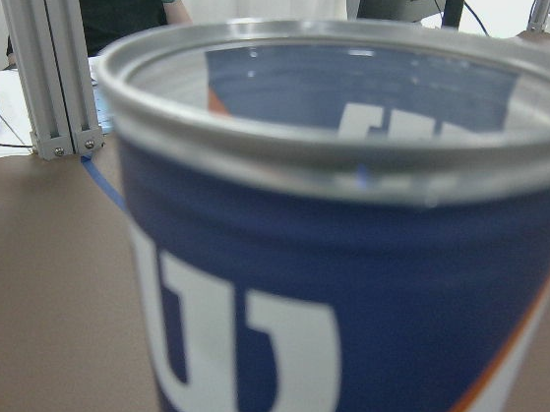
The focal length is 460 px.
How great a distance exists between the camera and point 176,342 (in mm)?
172

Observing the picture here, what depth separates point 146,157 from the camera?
0.570 ft

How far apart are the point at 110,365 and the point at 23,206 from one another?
0.207 metres

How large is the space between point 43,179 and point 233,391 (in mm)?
378

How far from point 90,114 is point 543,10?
3.819 feet

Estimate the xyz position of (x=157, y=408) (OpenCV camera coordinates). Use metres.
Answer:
(-0.065, 0.112, 0.254)

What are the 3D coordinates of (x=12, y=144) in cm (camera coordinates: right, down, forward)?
(-42.7, -10.1, 73.5)

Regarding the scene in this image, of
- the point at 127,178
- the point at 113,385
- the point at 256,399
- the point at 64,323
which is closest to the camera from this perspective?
the point at 256,399

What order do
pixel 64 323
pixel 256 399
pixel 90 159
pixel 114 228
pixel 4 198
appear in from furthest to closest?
pixel 90 159 → pixel 4 198 → pixel 114 228 → pixel 64 323 → pixel 256 399

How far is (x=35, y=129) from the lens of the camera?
464 mm

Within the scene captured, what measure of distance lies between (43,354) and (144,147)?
18.4 cm

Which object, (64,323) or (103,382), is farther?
(64,323)

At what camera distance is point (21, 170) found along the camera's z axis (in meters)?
0.461

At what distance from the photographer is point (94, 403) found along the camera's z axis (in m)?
0.258

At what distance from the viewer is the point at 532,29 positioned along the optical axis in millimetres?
1171

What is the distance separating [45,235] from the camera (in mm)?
380

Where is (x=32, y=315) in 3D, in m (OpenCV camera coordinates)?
(-0.164, 0.074, 0.309)

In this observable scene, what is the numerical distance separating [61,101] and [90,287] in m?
0.222

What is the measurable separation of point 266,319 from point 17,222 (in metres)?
0.326

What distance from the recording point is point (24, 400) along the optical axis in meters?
0.257

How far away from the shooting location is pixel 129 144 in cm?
18.0

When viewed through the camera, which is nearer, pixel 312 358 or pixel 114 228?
pixel 312 358

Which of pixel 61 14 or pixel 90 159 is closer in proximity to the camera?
pixel 61 14
